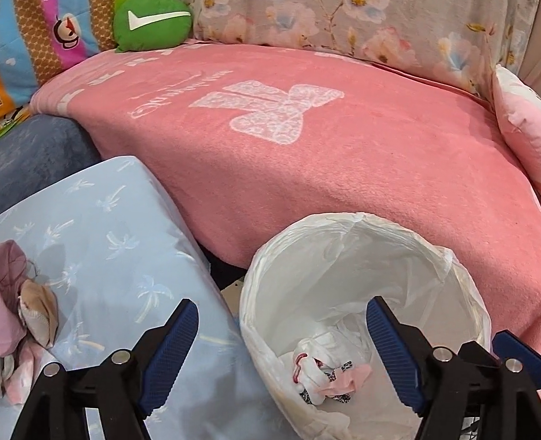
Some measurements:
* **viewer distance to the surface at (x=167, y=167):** 42.3 cm
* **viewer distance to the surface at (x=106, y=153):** 54.2 cm
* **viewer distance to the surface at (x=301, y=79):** 55.0 cm
